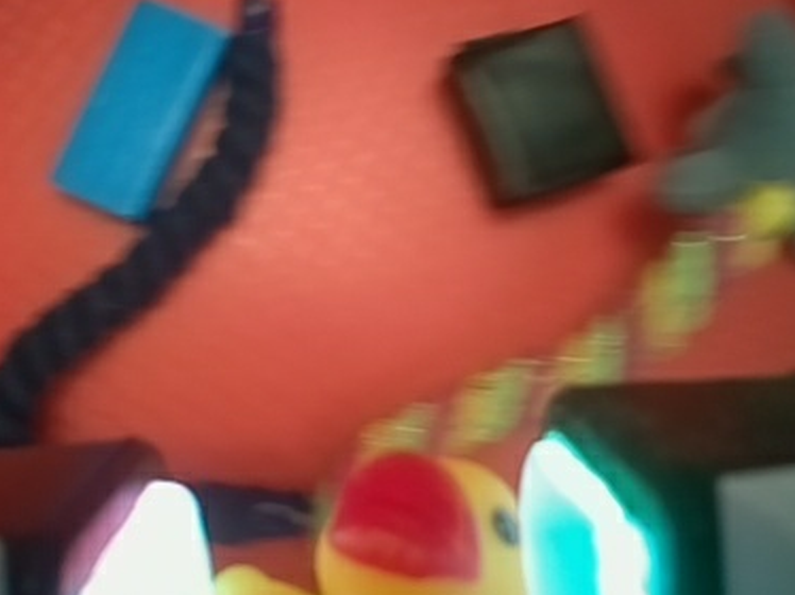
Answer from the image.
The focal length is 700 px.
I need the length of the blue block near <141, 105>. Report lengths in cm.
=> 6.8 centimetres.
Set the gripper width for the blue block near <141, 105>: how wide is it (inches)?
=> 1.3 inches.
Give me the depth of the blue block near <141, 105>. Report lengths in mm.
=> 216 millimetres.
